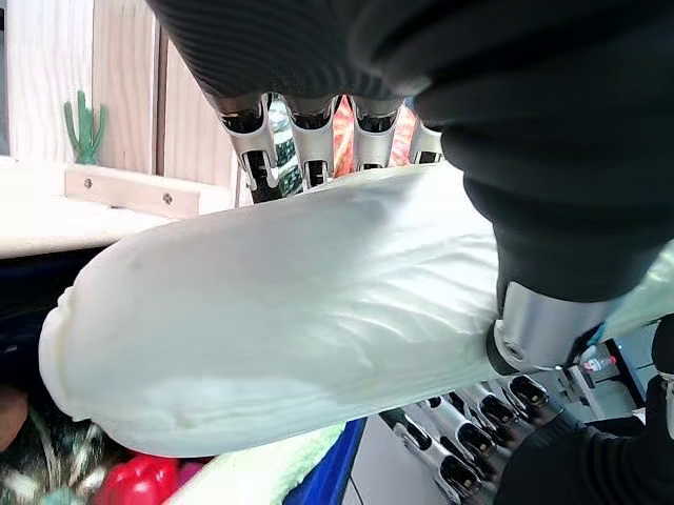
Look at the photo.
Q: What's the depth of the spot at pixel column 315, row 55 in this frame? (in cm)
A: 6.0 centimeters.
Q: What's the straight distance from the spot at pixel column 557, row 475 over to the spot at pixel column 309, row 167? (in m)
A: Just about 0.195 meters.
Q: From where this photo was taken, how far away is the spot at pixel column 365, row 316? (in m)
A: It's about 0.100 meters away.
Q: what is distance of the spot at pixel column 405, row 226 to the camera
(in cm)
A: It's about 10.5 centimeters away.
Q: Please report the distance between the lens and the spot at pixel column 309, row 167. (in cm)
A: Depth: 15.9 centimeters.
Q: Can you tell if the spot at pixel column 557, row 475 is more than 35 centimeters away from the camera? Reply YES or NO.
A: NO.
